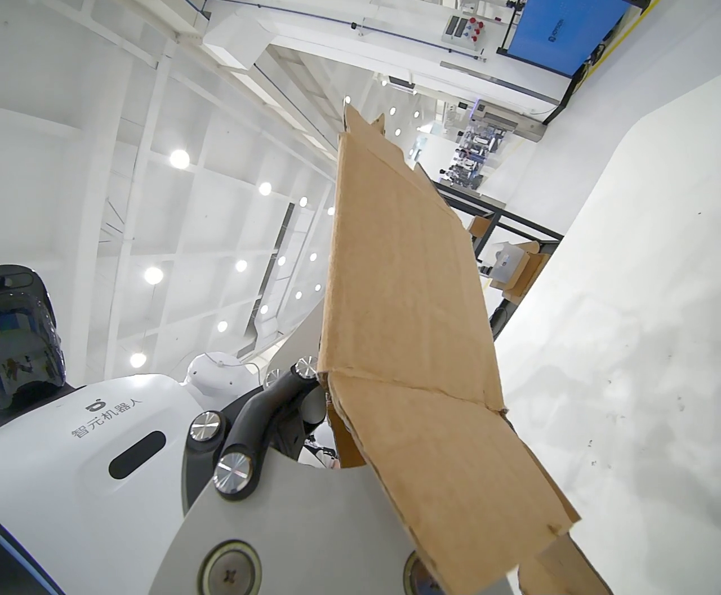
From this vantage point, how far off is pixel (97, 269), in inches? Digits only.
100.8
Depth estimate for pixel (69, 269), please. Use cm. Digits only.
229.3
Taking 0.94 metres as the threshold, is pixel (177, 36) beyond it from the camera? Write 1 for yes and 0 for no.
1
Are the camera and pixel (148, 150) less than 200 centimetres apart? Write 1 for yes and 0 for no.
0
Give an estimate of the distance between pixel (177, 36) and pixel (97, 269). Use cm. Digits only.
234.2
